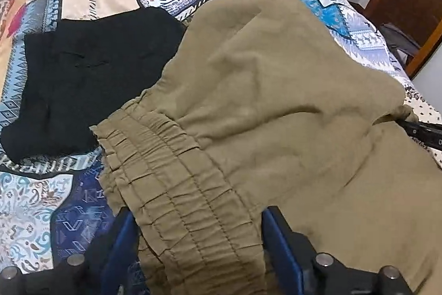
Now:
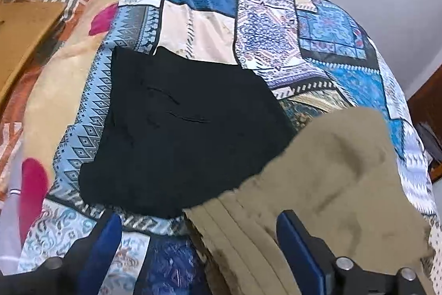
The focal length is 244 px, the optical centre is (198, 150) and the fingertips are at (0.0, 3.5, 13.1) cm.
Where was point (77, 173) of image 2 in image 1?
[0, 138]
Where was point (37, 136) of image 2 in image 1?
out of view
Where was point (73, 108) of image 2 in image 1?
out of view
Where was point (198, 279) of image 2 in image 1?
[107, 189]
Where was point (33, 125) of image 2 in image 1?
out of view
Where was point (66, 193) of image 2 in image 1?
out of view
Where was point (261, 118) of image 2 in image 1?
[164, 39]
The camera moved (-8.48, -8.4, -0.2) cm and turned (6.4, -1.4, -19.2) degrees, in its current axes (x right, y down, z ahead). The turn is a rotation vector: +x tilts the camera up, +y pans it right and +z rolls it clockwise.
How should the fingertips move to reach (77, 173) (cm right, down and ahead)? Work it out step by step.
In image 1: (0, 138)
Lens distortion: too large to triangulate
Depth ≈ 22.2 cm
Right of the camera ≈ -12.1 cm
Down from the camera ≈ 2.3 cm
Offset = (right, down, depth) - fingertips = (-12.1, 2.3, 22.2) - (0.0, 3.5, 13.1) = (-12.1, -1.2, 9.1) cm
Is that point where the fingertips would close? no
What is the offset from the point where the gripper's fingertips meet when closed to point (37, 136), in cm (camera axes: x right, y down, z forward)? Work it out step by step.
In image 1: out of view, so can't triangulate
Depth ≈ 23.3 cm
Right of the camera ≈ -18.2 cm
Down from the camera ≈ -1.6 cm
Offset = (right, down, depth) - fingertips = (-18.2, -1.6, 23.3) - (0.0, 3.5, 13.1) = (-18.2, -5.1, 10.2) cm
Is that point where the fingertips would close? no
